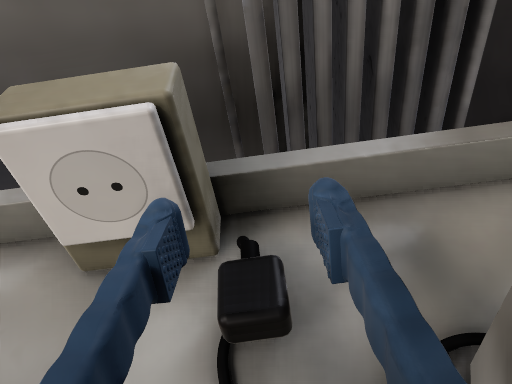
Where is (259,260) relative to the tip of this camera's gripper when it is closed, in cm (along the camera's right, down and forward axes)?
(0.6, 2.3, 2.4)

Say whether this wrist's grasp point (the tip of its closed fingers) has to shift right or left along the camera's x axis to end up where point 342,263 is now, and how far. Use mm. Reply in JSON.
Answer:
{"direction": "right", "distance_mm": 36}

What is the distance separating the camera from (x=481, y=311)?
0.207m

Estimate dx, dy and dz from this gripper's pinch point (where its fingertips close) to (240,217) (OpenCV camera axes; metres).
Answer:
(-0.008, 0.006, 0.112)

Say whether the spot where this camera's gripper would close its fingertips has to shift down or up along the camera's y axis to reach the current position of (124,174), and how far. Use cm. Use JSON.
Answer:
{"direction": "up", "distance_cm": 2.3}

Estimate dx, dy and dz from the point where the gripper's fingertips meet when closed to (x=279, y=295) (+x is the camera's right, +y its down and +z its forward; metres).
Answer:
(0.015, 0.036, 0.006)

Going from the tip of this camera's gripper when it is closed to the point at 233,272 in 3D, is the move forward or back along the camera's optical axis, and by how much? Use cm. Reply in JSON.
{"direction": "forward", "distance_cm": 2.0}

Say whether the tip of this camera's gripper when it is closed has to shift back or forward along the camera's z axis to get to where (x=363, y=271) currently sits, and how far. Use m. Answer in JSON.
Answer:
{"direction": "back", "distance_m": 0.060}

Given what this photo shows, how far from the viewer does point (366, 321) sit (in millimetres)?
113

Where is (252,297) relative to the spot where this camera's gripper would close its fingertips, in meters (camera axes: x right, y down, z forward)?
(0.002, 0.037, 0.007)

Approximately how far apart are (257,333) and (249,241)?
53mm

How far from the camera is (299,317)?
21.9 cm

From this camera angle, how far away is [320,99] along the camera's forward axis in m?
0.660

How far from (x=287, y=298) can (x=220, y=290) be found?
0.111ft

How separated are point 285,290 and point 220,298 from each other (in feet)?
0.106

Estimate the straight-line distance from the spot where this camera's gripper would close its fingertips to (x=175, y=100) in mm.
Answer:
71

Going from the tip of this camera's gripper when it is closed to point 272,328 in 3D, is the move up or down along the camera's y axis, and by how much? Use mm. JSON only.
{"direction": "down", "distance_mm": 52}

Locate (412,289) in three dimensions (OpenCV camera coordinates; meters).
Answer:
(0.092, 0.058, 0.223)

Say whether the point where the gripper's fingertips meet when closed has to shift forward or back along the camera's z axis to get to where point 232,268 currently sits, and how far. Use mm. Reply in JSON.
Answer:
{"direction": "forward", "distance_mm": 22}

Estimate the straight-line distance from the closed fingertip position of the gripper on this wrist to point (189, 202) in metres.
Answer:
0.062
